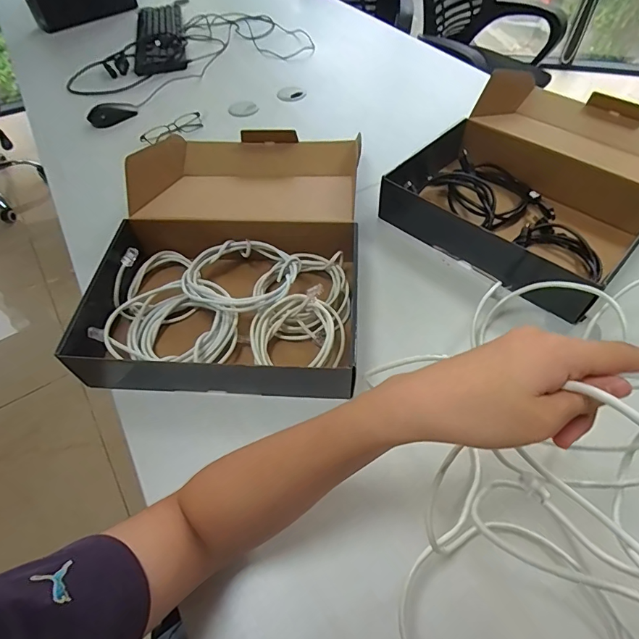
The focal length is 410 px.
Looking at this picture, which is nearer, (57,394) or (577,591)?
(577,591)

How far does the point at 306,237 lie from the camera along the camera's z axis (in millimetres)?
595

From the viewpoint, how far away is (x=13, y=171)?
2.033m

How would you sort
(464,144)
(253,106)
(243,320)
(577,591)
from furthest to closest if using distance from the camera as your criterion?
(253,106), (464,144), (243,320), (577,591)

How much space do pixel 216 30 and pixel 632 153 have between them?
1.130 meters

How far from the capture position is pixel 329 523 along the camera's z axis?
1.342 ft

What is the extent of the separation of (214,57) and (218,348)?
0.903m

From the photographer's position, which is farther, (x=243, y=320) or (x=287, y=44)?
(x=287, y=44)

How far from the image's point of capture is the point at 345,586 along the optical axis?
39.5 cm

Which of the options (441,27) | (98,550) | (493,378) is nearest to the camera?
(493,378)

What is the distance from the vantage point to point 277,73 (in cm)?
102.3

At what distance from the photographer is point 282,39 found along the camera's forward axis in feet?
3.770

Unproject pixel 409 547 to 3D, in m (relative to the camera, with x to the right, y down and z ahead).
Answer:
(0.088, 0.222, 0.401)

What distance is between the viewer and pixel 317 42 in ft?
3.724

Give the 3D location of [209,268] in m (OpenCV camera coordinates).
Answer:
(-0.165, -0.076, 0.609)

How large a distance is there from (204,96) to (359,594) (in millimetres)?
1067

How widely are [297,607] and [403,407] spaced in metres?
0.271

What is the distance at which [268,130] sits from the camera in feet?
2.549

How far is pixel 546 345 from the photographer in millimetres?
233

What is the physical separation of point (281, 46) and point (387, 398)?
3.903ft

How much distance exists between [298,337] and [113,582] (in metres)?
0.331

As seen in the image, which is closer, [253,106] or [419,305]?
[419,305]

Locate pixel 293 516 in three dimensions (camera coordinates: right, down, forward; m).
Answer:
(-0.022, 0.160, 0.333)
